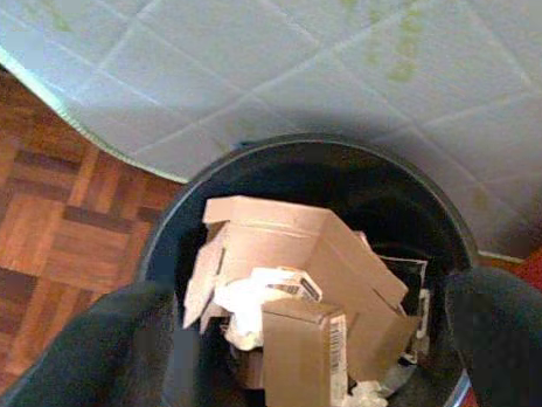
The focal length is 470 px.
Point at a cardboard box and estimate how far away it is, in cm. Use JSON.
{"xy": [306, 379], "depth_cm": 50.5}
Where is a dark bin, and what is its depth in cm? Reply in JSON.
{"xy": [381, 195], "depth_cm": 45.2}
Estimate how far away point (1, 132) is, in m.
0.828
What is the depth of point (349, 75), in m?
0.361
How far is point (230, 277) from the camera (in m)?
0.520
